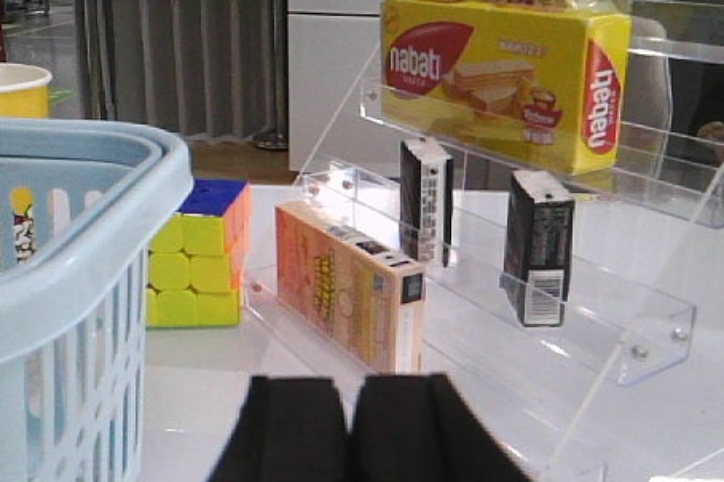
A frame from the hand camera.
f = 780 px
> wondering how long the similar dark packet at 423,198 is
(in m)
around 0.08 meters
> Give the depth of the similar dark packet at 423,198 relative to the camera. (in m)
around 0.49 meters
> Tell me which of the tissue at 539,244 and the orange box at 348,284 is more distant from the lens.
the orange box
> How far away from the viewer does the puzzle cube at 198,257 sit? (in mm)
around 563 millimeters
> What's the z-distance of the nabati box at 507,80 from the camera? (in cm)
around 49 centimeters
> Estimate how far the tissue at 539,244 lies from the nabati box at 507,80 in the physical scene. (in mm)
around 123 millimeters
